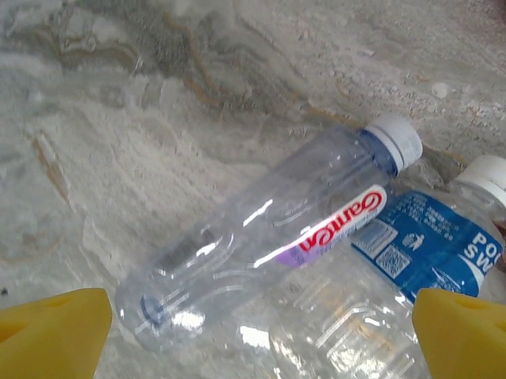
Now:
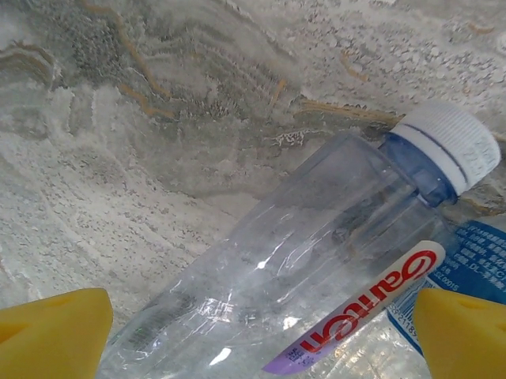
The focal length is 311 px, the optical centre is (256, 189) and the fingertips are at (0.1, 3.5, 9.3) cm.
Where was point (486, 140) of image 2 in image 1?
[415, 138]
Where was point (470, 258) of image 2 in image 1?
[403, 206]
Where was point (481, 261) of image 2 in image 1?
[408, 207]
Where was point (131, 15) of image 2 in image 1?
[200, 34]
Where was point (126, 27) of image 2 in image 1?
[195, 41]
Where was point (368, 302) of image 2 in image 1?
[341, 221]
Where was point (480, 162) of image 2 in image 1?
[410, 150]
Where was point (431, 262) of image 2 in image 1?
[378, 200]
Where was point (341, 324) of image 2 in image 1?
[323, 233]
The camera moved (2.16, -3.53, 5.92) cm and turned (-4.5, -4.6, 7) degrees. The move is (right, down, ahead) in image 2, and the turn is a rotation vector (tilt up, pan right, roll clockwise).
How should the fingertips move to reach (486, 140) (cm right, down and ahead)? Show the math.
Same point in image 1: (415, 138)
Lens distortion: small
Without the rotation = (415, 138) rotated by (4.5, 4.6, -7) degrees = (442, 88)
Shift in y = 88 − 140 = -52 px
Pixels from centre = 88 − 189 = -101 px
Depth = (focal length × move down − pixels from centre × move ahead) ÷ shift = (311 × (-3.53) − (-101) × 5.92) ÷ (-52) = (-1097.83 − (-597.92)) ÷ (-52) = -499.91 ÷ (-52) = 9.6 cm
Right of the camera = (x − centre x) × depth ÷ focal length = (486 − 256) × 9.6 ÷ 311 = 7.1 cm
Down from the camera = (y − centre y) × depth ÷ focal length = (140 − 189) × 9.6 ÷ 311 = -1.5 cm
Offset = (right, down, depth) − fingertips = (7.1, -1.5, 9.6) − (0.1, 3.5, 9.3) = (7.0, -5.0, 0.3) cm
If I closed now, would that point be between the fingertips? no
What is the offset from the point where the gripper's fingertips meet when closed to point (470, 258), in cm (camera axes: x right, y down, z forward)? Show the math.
Same point in image 1: (403, 206)
Lens distortion: small
Without the rotation = (403, 206) rotated by (4.5, 4.6, -7) degrees = (434, 161)
Shift in y = 161 − 258 = -97 px
Pixels from centre = 161 − 189 = -28 px
Depth = (focal length × move down − pixels from centre × move ahead) ÷ shift = (311 × (-3.53) − (-28) × 5.92) ÷ (-97) = (-1097.83 − (-165.76)) ÷ (-97) = -932.07 ÷ (-97) = 9.6 cm
Right of the camera = (x − centre x) × depth ÷ focal length = (470 − 256) × 9.6 ÷ 311 = 6.6 cm
Down from the camera = (y − centre y) × depth ÷ focal length = (258 − 189) × 9.6 ÷ 311 = 2.1 cm
Offset = (right, down, depth) − fingertips = (6.6, 2.1, 9.6) − (0.1, 3.5, 9.3) = (6.5, -1.4, 0.3) cm
If I closed now, would that point be between the fingertips? no
